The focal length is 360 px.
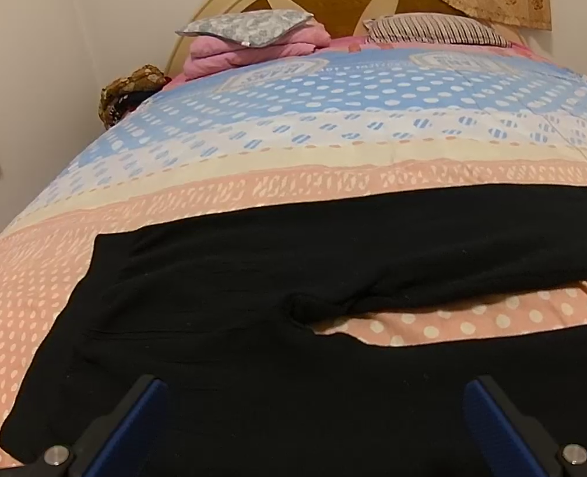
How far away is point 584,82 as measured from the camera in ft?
2.366

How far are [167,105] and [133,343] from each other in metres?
0.886

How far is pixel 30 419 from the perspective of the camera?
0.185m

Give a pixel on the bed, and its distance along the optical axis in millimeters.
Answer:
(383, 158), 414 millimeters

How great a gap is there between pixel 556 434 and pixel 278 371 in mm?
160

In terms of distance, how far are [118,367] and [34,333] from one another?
146mm

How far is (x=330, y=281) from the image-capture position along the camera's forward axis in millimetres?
241

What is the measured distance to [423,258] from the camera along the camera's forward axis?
0.235m

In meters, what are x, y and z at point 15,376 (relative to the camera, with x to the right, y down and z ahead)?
(-0.257, 0.114, 0.233)

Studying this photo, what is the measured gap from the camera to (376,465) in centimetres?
14.1

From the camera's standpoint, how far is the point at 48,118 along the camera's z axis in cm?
135.4

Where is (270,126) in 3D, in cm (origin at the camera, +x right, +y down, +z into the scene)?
(-3.9, -18.4, 56.8)

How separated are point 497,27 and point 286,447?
6.233 feet

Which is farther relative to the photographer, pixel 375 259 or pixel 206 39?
pixel 206 39

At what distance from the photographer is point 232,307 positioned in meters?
0.239

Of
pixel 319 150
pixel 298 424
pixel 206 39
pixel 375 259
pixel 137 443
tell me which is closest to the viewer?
pixel 137 443

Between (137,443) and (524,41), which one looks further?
(524,41)

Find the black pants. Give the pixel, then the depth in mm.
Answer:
(267, 404), 178 mm

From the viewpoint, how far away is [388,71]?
31.84 inches
